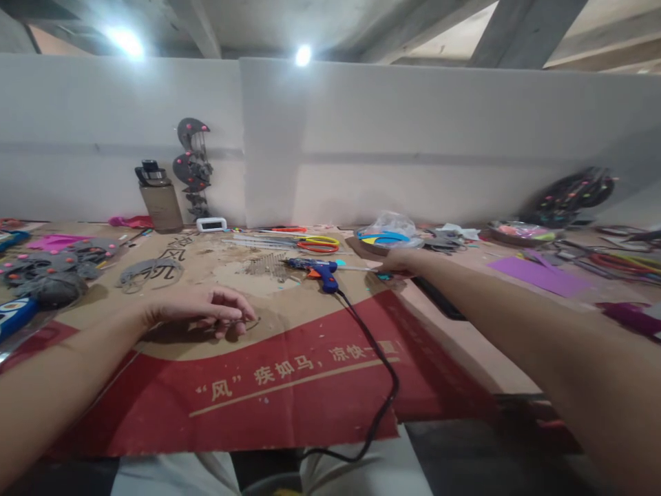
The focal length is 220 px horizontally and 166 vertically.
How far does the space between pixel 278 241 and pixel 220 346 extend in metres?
0.371

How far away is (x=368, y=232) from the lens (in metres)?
0.660

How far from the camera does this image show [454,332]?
0.407m

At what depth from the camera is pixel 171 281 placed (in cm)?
35.2

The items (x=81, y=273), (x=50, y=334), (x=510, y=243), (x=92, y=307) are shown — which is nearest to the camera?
(x=50, y=334)

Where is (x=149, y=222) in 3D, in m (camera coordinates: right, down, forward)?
(-0.536, -0.103, 0.534)

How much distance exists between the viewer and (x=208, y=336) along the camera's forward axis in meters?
0.269

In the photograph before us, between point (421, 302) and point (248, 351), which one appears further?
point (421, 302)

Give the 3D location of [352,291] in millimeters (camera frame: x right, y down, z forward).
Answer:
(36, 106, 437)

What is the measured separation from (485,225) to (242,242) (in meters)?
0.778

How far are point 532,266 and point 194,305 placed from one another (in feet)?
2.571

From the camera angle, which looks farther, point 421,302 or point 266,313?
point 421,302

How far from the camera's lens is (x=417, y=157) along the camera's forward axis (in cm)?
68.0

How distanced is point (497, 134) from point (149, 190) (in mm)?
919

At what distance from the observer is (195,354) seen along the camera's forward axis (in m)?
0.240

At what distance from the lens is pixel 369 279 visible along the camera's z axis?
0.488 metres

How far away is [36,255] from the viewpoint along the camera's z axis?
289mm

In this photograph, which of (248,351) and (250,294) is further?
(250,294)

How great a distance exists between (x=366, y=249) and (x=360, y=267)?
125 mm

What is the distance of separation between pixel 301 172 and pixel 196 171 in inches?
10.95

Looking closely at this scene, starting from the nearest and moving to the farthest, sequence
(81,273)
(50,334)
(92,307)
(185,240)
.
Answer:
(50,334) → (92,307) → (81,273) → (185,240)

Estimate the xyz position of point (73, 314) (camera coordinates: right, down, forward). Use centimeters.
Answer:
(-39.0, 13.9, 24.2)

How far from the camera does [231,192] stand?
0.545 m
